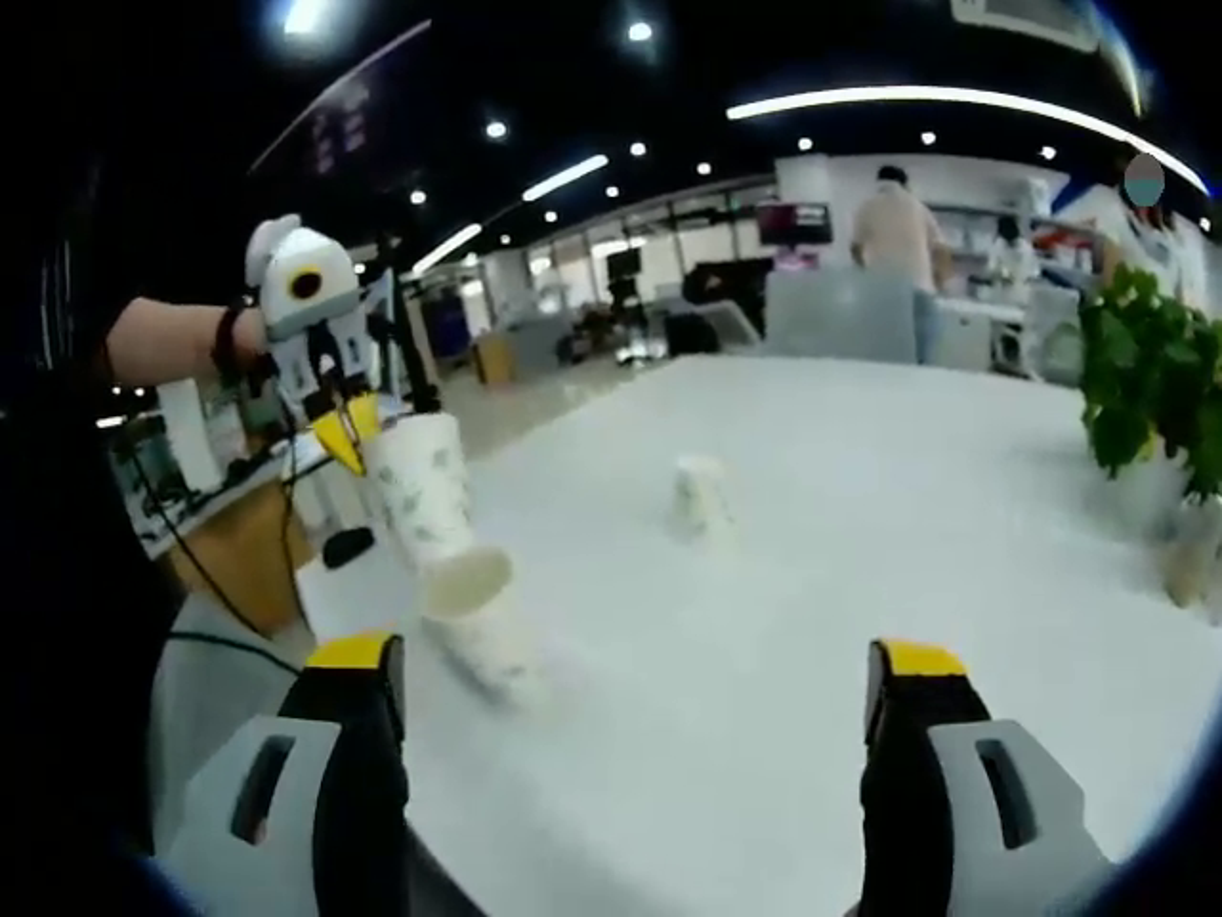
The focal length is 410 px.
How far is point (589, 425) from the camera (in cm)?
80.9
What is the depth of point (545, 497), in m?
0.560
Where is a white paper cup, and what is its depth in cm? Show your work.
Pixel: (701, 516)
Endpoints: (704, 457), (704, 541)
Apparent span = 541 - 457 = 84 px
Physical span ≈ 8.4 cm
Distance = focal length × physical span / apparent span = 410 × 8.4 / 84 = 41.0 cm
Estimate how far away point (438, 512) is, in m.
0.208
